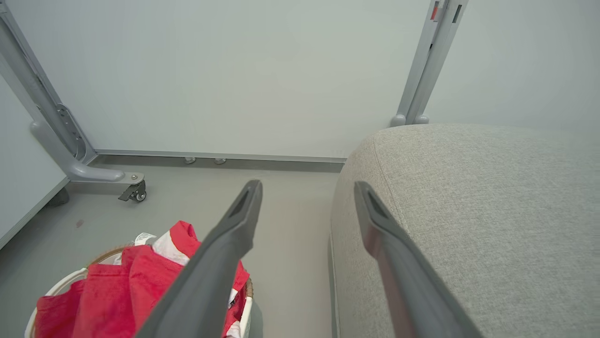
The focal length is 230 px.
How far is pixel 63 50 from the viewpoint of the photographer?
0.549 m

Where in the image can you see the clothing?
[117,287]

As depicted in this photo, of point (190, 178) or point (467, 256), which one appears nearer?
point (467, 256)

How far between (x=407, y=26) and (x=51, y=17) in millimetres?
833

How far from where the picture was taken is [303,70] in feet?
1.914

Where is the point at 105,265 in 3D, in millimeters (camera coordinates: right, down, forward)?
(-300, 151, 343)

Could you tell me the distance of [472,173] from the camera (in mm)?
269

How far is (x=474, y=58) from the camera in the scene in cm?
55.4

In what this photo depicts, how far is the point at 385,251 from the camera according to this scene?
73mm

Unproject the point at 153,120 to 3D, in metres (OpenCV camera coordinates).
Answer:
(-0.433, -0.141, 0.677)

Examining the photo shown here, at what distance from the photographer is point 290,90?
24.29 inches

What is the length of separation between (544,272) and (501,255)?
3.0cm

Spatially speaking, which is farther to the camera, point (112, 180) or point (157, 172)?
point (157, 172)

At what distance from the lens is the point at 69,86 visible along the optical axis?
0.608 m

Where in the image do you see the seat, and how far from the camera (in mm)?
[468,197], 244 mm

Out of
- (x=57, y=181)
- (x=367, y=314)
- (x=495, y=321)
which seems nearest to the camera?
(x=495, y=321)

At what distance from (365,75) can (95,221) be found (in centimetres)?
83.9

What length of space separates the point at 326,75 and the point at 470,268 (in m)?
0.520

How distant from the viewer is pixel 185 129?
27.42 inches
